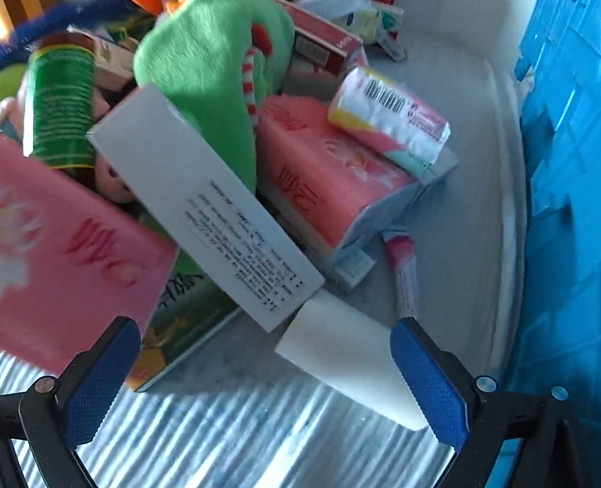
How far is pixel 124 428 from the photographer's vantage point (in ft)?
0.467

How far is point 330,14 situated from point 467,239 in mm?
265

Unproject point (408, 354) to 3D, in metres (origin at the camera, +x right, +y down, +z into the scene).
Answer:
(0.040, 0.040, 0.100)

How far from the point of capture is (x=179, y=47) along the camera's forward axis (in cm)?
12.2

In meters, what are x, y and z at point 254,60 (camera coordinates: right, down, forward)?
(-0.023, -0.102, 0.146)

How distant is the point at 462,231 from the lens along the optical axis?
9.09 inches

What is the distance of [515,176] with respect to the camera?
0.266 metres

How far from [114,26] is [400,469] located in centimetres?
51.6

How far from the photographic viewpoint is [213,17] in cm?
12.6

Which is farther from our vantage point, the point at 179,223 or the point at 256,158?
the point at 256,158

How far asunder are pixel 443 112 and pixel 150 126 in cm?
31.7

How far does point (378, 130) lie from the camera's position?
0.552 ft

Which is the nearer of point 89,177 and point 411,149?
point 89,177

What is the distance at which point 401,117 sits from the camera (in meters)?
0.163

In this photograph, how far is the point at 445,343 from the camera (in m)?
0.189

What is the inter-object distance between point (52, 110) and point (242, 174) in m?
0.122

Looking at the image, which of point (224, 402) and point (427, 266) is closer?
point (224, 402)
